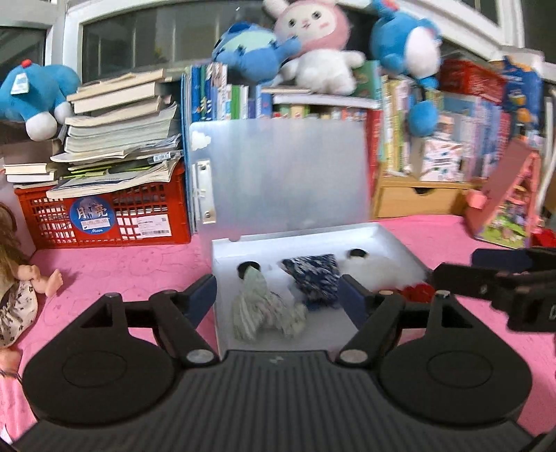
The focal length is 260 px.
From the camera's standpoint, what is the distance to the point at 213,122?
380 millimetres

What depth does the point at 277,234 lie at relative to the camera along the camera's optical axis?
1.376 feet

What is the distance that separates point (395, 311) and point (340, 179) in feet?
1.334

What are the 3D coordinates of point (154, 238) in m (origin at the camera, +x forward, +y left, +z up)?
(0.433, 0.224, -0.035)

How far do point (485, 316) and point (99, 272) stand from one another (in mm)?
619

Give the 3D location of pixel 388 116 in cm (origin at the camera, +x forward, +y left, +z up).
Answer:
(50.4, -24.3, 22.6)

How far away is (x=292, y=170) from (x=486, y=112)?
0.585 meters

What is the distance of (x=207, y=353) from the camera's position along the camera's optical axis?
61 mm

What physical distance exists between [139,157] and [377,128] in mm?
416

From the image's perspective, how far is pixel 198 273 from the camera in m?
0.373

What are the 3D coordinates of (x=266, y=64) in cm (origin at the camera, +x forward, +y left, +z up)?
(40.9, 2.0, 27.8)

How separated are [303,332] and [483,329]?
246 millimetres

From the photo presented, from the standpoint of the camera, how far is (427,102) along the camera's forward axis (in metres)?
0.453

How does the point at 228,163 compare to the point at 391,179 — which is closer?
the point at 228,163

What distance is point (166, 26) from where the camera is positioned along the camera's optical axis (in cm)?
51.7

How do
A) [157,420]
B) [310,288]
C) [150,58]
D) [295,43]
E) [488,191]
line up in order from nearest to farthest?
[157,420]
[310,288]
[295,43]
[488,191]
[150,58]

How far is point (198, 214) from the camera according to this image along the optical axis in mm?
394

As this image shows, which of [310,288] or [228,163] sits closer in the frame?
[310,288]

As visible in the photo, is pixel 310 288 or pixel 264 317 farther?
pixel 310 288

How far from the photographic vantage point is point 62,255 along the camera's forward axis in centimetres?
37.6

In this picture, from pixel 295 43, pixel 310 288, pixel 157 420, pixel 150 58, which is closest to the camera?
pixel 157 420

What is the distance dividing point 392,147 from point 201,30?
57.6cm

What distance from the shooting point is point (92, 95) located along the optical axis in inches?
11.80
